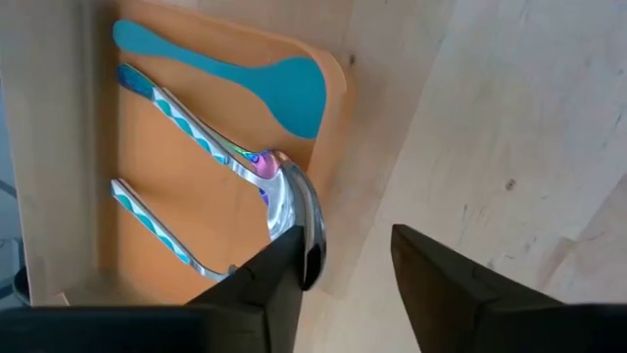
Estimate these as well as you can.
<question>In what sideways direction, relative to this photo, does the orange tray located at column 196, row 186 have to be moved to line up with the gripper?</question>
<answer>right</answer>
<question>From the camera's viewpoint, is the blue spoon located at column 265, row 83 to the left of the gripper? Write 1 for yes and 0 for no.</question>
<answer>1</answer>
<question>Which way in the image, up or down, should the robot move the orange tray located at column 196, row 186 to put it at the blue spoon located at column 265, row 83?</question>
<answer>up</answer>
